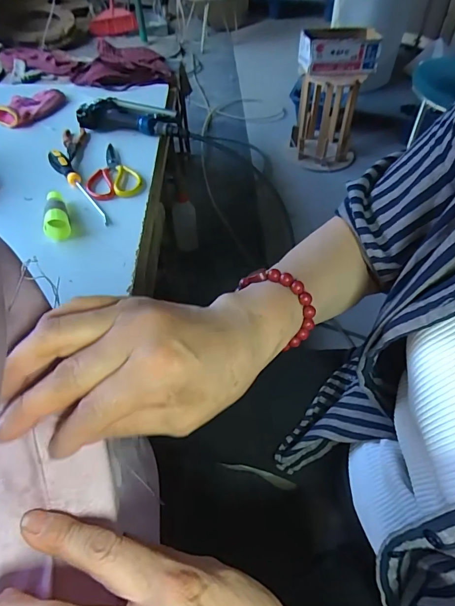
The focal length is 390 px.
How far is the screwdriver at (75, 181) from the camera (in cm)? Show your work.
Edge pixels: (48, 153), (109, 219)
Physical span across the line of sight ≈ 16.5 cm
Span in pixels = √((109 - 48)² + (219 - 153)²) = 90 px
Distance = focal length · physical span / span in pixels = 390 · 16.5 / 90 = 71.5 cm
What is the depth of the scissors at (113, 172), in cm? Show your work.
Edge pixels: (106, 149), (142, 188)
Physical span across the line of sight ≈ 10.5 cm
Span in pixels = √((142 - 106)² + (188 - 149)²) = 53 px
Distance = focal length · physical span / span in pixels = 390 · 10.5 / 53 = 77.3 cm
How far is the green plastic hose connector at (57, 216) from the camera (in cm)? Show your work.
Edge pixels: (51, 191), (61, 241)
Physical span across the line of sight ≈ 8.9 cm
Span in pixels = √((61 - 51)² + (241 - 191)²) = 51 px
Distance = focal length · physical span / span in pixels = 390 · 8.9 / 51 = 68.1 cm
